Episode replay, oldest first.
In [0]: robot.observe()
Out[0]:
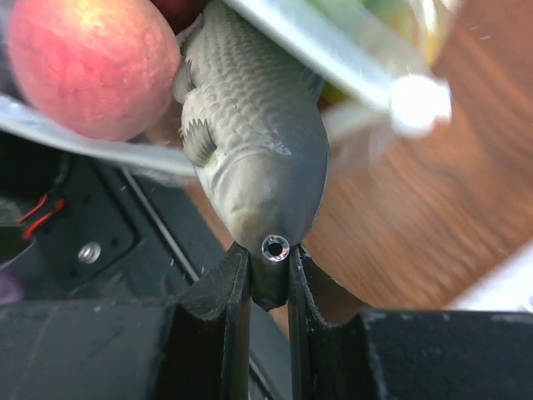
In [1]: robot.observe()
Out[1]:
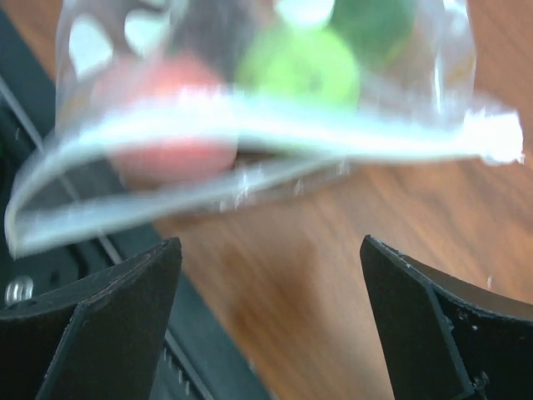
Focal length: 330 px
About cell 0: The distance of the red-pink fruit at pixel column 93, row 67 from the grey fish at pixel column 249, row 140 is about 7.1cm.
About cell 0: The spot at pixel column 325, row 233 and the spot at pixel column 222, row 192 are 12.3cm apart.
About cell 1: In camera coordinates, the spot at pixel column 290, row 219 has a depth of 21.4cm.
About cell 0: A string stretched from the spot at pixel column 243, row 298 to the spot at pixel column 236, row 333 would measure 1.8cm.
